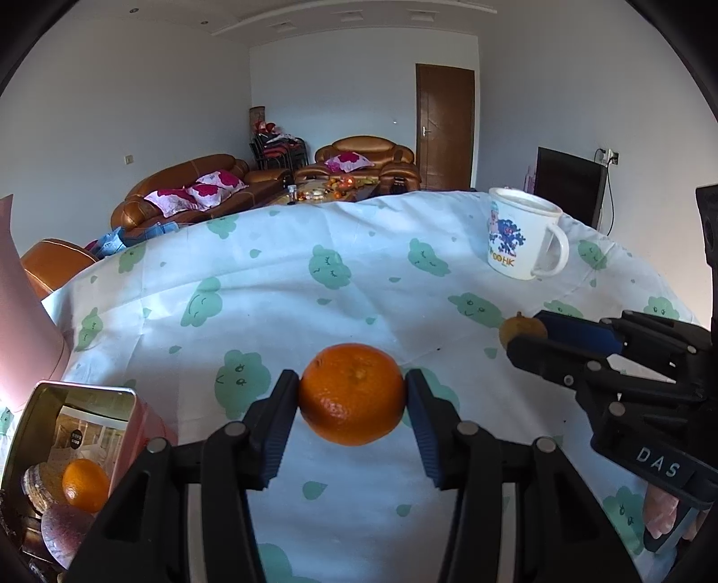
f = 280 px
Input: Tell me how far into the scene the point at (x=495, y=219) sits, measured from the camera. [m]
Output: around 0.28 m
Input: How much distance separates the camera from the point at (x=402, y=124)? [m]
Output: around 3.34 m
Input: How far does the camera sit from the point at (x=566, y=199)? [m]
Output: around 1.16 m
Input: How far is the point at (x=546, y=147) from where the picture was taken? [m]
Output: around 1.68 m
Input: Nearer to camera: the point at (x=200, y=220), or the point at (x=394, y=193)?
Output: the point at (x=200, y=220)
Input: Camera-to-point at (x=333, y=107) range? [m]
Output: around 3.30 m
